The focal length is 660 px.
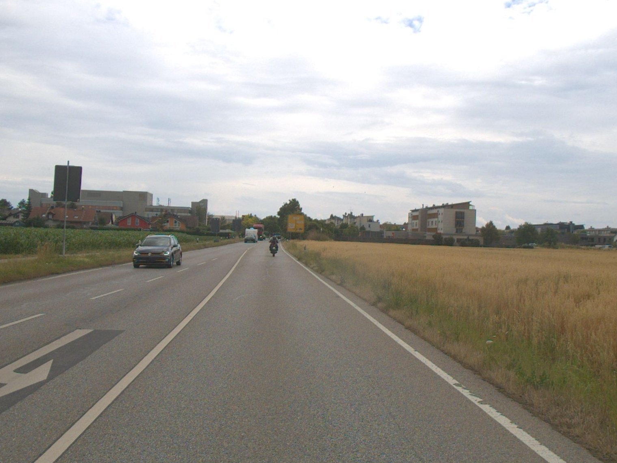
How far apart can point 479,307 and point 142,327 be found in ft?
20.4

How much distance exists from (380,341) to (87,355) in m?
4.41

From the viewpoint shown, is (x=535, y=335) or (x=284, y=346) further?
(x=284, y=346)

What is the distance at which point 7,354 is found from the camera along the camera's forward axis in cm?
824

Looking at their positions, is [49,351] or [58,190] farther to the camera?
[58,190]

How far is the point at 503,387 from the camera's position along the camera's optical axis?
7073 millimetres

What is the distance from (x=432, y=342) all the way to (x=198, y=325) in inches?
158

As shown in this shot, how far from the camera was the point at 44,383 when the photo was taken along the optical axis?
22.1ft

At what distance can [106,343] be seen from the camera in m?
9.21

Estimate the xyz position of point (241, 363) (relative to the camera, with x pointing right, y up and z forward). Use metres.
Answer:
(-0.83, -1.55, 8.13)

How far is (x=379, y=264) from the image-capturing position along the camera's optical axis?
87.8 feet

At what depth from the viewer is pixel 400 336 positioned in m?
10.9

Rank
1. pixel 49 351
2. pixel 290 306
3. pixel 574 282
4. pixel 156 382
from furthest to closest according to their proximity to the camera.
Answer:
1. pixel 290 306
2. pixel 574 282
3. pixel 49 351
4. pixel 156 382

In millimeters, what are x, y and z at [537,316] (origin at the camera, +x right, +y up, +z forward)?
(3680, -1297, 10699)

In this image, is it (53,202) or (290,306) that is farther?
(53,202)

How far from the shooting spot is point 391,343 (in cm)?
1007

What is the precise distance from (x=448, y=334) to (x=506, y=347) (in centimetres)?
128

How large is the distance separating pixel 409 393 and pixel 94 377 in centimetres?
338

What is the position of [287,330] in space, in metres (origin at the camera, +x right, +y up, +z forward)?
(-0.36, -1.61, 11.28)

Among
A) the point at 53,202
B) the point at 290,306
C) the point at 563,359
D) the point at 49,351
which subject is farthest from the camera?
the point at 53,202

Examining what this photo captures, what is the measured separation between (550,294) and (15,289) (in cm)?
1439

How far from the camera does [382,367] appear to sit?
812cm

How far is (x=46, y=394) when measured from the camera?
20.8 feet
